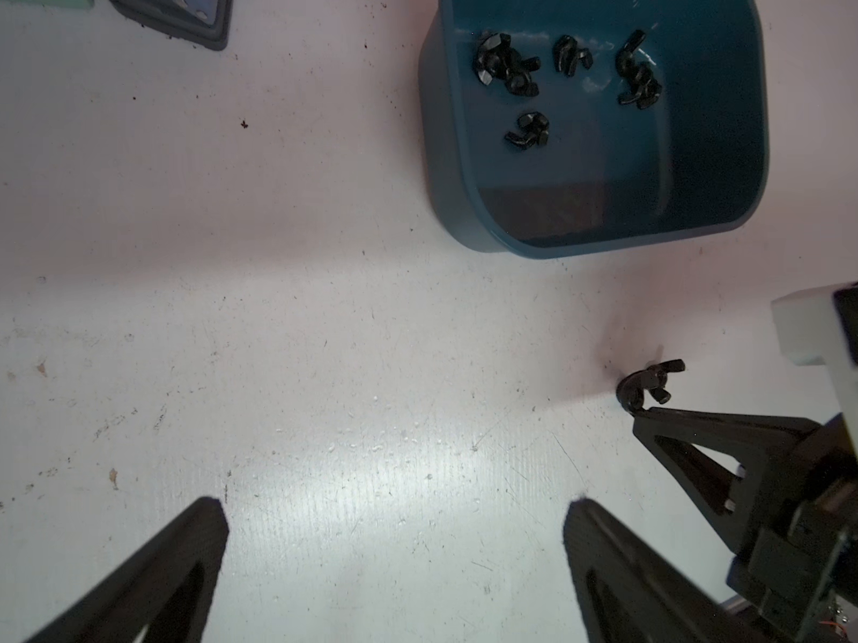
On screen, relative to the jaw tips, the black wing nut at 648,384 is higher.
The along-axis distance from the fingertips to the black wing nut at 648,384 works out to 18cm.
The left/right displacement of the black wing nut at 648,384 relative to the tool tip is 21cm to the right.
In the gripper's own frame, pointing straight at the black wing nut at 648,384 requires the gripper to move down.
